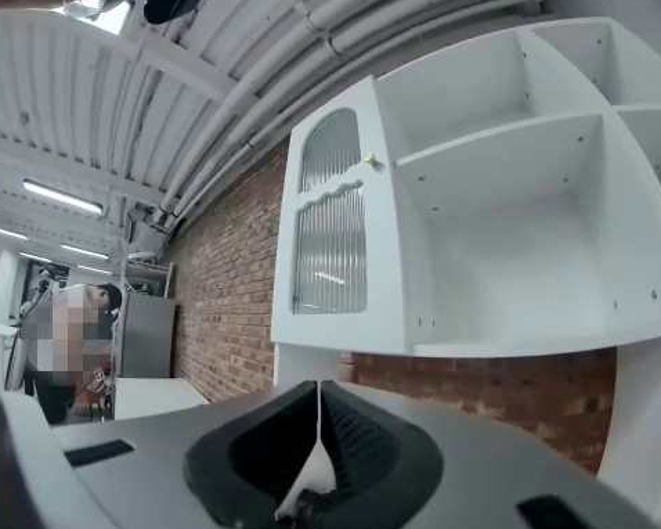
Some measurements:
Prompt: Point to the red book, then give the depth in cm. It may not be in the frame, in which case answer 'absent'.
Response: absent

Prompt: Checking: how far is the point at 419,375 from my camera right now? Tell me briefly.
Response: The point at 419,375 appears at a camera distance of 51 cm.

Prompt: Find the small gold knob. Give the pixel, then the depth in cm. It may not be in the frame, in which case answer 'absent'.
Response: 374,162, 37 cm

